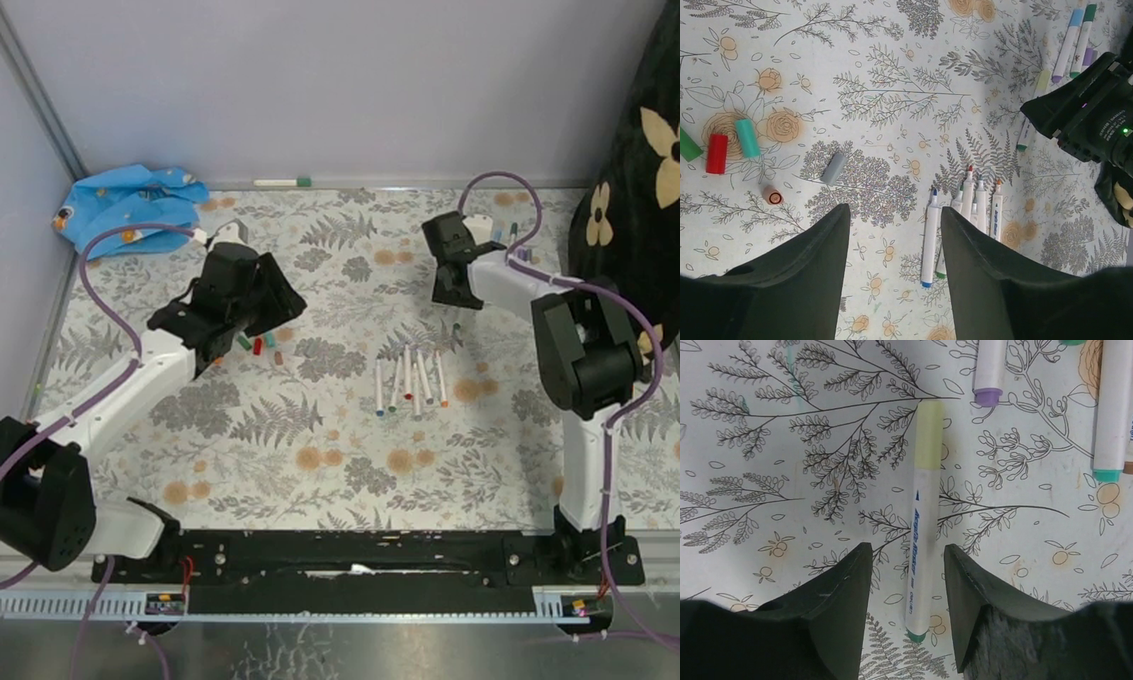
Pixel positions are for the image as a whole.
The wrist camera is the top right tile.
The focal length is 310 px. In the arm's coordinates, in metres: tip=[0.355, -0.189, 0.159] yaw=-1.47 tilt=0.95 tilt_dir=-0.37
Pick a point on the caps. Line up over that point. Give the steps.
Caps: at (717, 153)
Spot straight below the gripper: (810, 184)
Offset right in the picture ≈ -0.073 m
Offset up in the picture ≈ 0.028 m
Picture right, in the arm's axes = (cos(yaw), sin(yaw)) = (cos(-1.47), sin(-1.47)) = (0.101, -0.995)
Picture up, in the arm's axes = (-sin(yaw), cos(yaw)) = (0.995, 0.101)
Move = offset right × picture right + offset up × picture up = -0.073 × (0.101, -0.995) + 0.028 × (0.995, 0.101) = (0.020, 0.075) m
Goal = tip + move = (0.355, -0.189) + (0.020, 0.075) = (0.375, -0.114) m
Length of the move = √(0.020² + 0.075²) = 0.078 m
Already lined up (within 0.02 m)? 0.078 ≥ 0.02, so no
